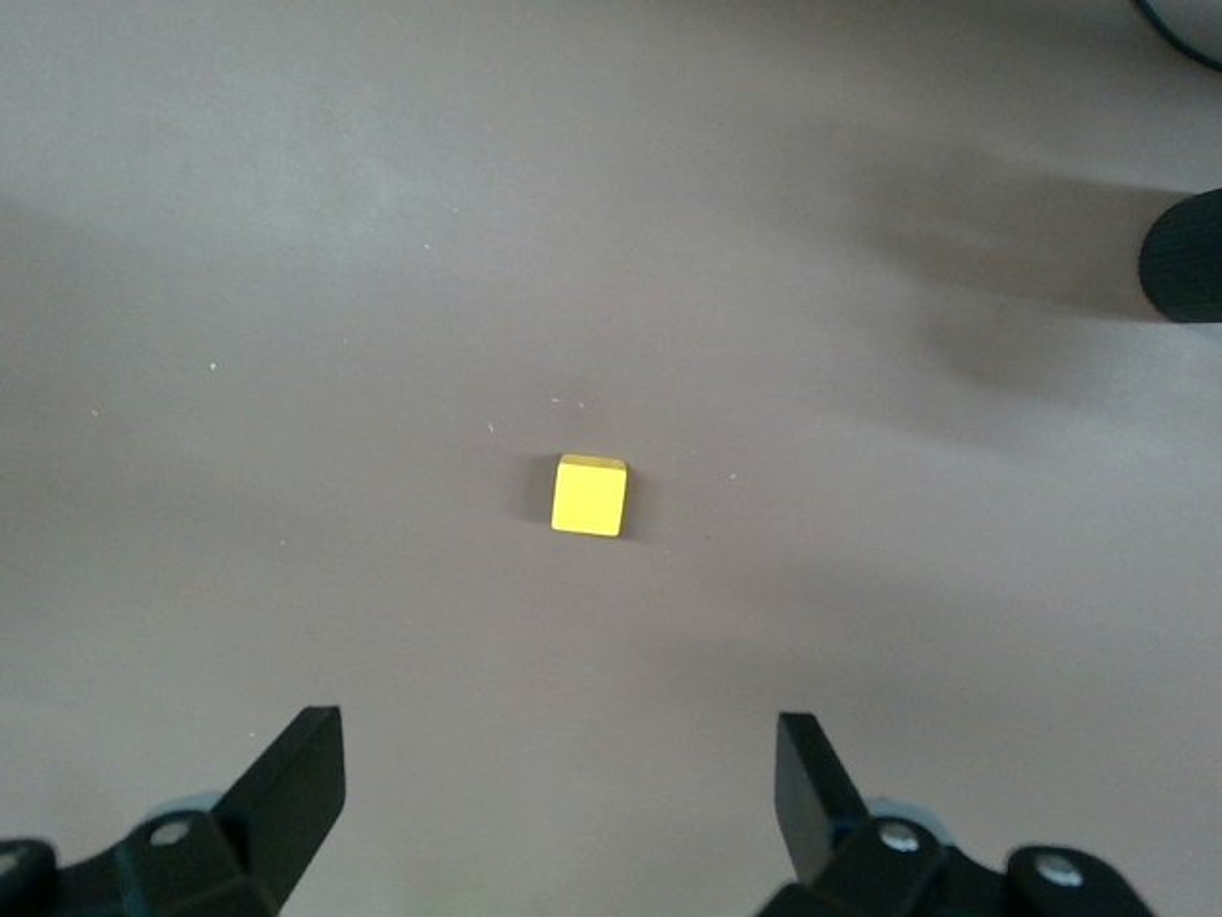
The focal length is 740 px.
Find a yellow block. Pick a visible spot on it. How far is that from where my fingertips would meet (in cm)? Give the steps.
Where the fingertips would meet: pixel (567, 730), depth ≈ 16.4 cm
Yellow block: pixel (592, 482), depth ≈ 53.3 cm
Forward = object depth − fingertip depth = 53.3 − 16.4 = 36.9 cm
Right of the fingertips ≈ -0.6 cm
Down from the fingertips ≈ -4.5 cm
Straight-line distance = √(forward² + right² + down²) = √(36.9² + (-0.6)² + (-4.5)²) = 37.2 cm
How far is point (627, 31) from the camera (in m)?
0.53
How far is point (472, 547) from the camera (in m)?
0.59
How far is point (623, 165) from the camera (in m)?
0.54
